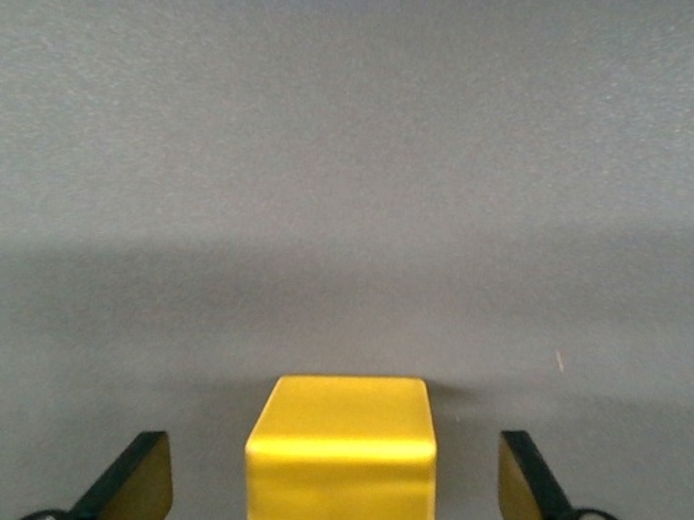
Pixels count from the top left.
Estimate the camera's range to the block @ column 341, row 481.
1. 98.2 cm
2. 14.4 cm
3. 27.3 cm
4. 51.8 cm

2

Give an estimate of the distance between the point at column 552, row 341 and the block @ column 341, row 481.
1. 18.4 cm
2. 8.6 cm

2

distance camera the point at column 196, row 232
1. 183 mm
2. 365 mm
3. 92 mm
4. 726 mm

1

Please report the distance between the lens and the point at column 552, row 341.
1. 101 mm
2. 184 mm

2

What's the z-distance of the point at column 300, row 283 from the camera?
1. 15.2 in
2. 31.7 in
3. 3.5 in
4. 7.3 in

4

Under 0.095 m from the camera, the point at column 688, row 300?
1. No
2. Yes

1

